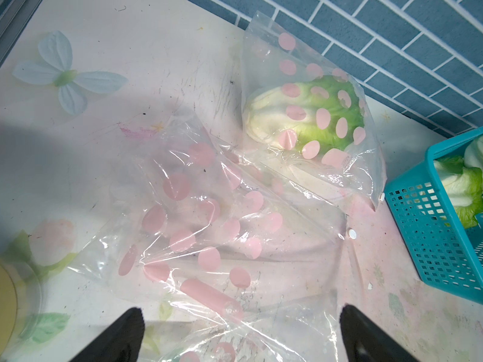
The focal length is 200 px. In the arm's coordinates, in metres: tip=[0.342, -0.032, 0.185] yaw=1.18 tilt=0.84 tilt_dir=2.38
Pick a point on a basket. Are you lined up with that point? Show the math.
Basket: at (471, 263)
Spot straight below the gripper: (188, 278)
Gap right in the image ≈ 0.381 m
Gap up in the image ≈ 0.016 m
Image right, in the arm's axes = (cos(yaw), sin(yaw)) = (cos(1.18), sin(1.18)) = (0.381, 0.925)
Image up, in the arm's axes = (-sin(yaw), cos(yaw)) = (-0.925, 0.381)
Move = gap right * image right + gap up * image up = 0.381 * (0.381, 0.925) + 0.016 * (-0.925, 0.381) = (0.130, 0.359) m
New position = tip + move = (0.342, -0.032) + (0.130, 0.359) = (0.472, 0.327) m
Length of the move = sqrt(0.130^2 + 0.359^2) = 0.382 m
Lined up (within 0.02 m)? 0.382 >= 0.02, so no
